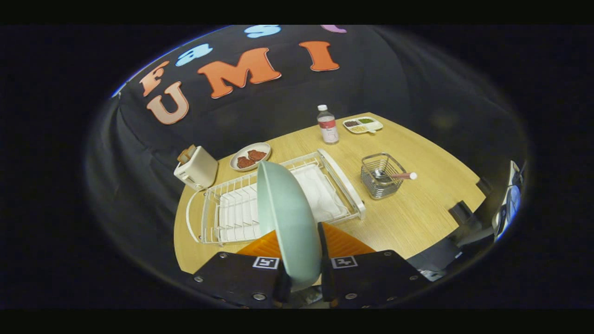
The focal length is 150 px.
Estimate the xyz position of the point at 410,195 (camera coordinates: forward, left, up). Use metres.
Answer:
(0.297, -0.271, -0.062)

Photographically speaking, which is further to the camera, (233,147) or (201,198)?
(233,147)

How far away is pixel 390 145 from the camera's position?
1.521 ft

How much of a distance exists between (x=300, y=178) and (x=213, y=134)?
0.584m

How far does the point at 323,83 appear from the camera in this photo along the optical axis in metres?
0.618

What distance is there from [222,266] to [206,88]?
80.7 cm

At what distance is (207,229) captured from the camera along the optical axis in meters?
0.397

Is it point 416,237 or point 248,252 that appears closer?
point 248,252

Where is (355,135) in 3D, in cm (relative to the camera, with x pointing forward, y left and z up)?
(57.6, -22.5, 17.5)

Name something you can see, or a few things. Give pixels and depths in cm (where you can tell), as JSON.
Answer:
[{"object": "bench", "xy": [417, 217], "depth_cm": 24.7}, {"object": "spoon", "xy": [395, 176]}]

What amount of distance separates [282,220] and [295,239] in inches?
0.60

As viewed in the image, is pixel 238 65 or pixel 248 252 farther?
pixel 238 65

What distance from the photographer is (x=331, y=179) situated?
425 mm

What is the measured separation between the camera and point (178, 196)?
823 mm

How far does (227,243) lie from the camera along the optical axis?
1.158ft

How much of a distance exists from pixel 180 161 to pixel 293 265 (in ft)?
2.229

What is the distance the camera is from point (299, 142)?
0.647 meters

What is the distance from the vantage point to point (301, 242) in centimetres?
8.1
